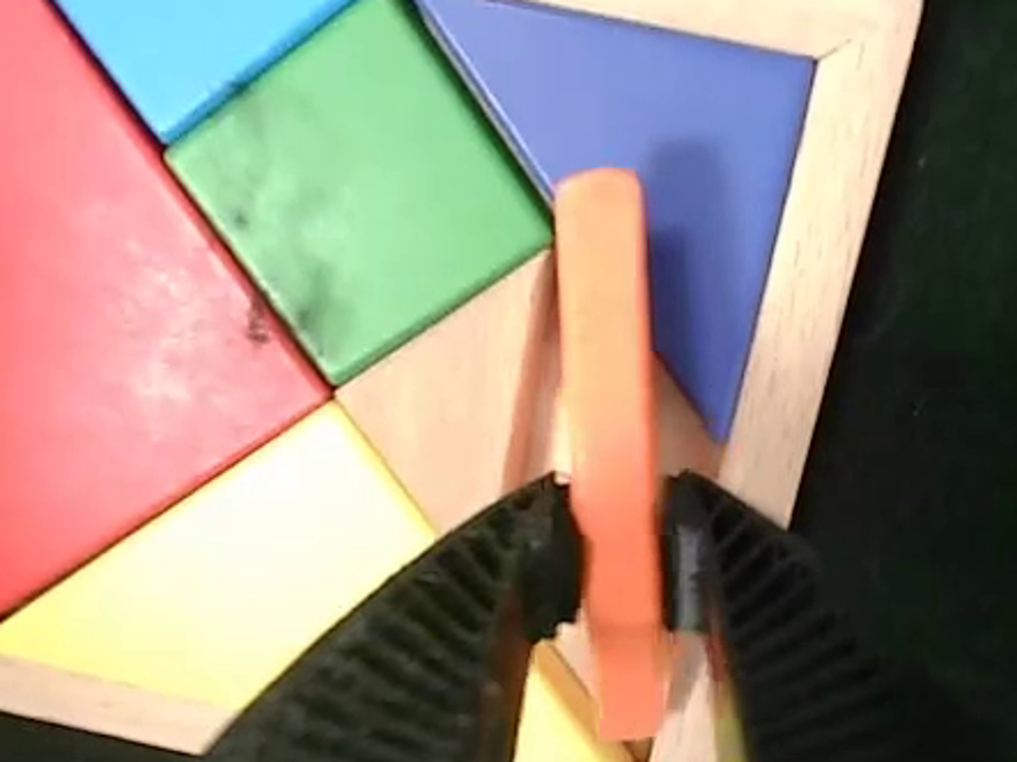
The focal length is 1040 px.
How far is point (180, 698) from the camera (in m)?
0.156
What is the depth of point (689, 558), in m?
0.119
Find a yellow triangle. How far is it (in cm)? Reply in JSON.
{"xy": [235, 561], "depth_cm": 14.9}
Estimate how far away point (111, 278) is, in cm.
13.9
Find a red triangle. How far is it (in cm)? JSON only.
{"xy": [99, 363], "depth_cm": 14.3}
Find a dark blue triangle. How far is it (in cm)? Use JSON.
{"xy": [648, 102], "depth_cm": 12.8}
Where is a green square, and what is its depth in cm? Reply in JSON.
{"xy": [363, 205], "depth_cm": 13.3}
